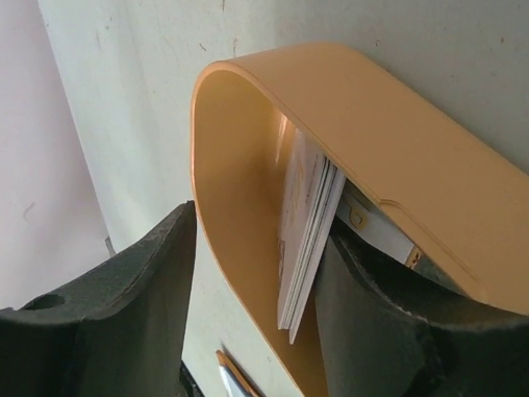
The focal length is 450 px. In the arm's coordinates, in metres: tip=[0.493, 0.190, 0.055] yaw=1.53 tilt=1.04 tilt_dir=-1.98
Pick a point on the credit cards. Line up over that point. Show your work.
Credit cards: pixel (308, 212)
Where the gripper would land: (293, 194)
Offset right in the picture ≈ 0.021 m
Offset up in the picture ≈ 0.010 m (as if seen from straight overhead; perspective puts the point's pixel below the landing spot)
Picture right, in the arm's axes = (cos(yaw), sin(yaw)) = (cos(1.53), sin(1.53)) = (0.041, 0.999)
Picture up, in the arm's axes = (-sin(yaw), cos(yaw)) = (-0.999, 0.041)
Move = offset right · picture right + offset up · picture up = 0.021 · (0.041, 0.999) + 0.010 · (-0.999, 0.041) = (-0.009, 0.021) m
Target = tip + move = (0.493, 0.190) + (-0.009, 0.021) = (0.484, 0.211) m
Distance to move = √((-0.009)² + 0.021²) = 0.023 m
Lined up to begin with (within 0.02 m)? 0.023 ≥ 0.02, so no
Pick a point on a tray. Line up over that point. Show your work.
Tray: pixel (457, 192)
Where the gripper would land: (293, 194)
Offset right in the picture ≈ 0.058 m
Offset up in the picture ≈ 0.038 m
Picture right, in the arm's axes = (cos(yaw), sin(yaw)) = (cos(1.53), sin(1.53)) = (0.041, 0.999)
Picture up, in the arm's axes = (-sin(yaw), cos(yaw)) = (-0.999, 0.041)
Move = offset right · picture right + offset up · picture up = 0.058 · (0.041, 0.999) + 0.038 · (-0.999, 0.041) = (-0.036, 0.059) m
Target = tip + move = (0.493, 0.190) + (-0.036, 0.059) = (0.457, 0.249) m
Distance to move = √((-0.036)² + 0.059²) = 0.069 m
Lined up to begin with (within 0.02 m)? 0.069 ≥ 0.02, so no
